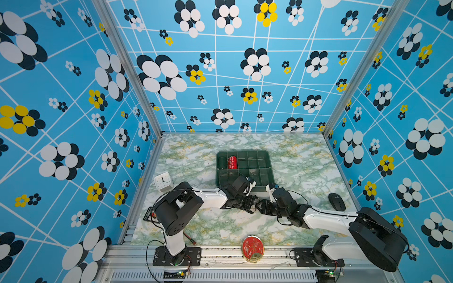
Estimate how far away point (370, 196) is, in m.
0.868
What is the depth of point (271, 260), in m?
0.745
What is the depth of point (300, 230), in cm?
82.4
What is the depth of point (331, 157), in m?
1.097
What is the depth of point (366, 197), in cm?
89.4
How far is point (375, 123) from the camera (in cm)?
84.1
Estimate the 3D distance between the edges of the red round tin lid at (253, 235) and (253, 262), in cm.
10.2
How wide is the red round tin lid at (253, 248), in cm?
9.7
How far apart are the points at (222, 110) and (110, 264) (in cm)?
95.7
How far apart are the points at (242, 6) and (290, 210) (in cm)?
86.1
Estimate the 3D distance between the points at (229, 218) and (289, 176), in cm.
42.0
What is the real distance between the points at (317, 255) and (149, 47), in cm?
115.6
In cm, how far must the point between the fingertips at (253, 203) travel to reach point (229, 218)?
14.2
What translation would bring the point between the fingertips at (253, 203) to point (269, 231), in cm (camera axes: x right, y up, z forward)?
6.5, -11.0, -7.5
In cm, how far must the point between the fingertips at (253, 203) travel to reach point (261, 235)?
15.3
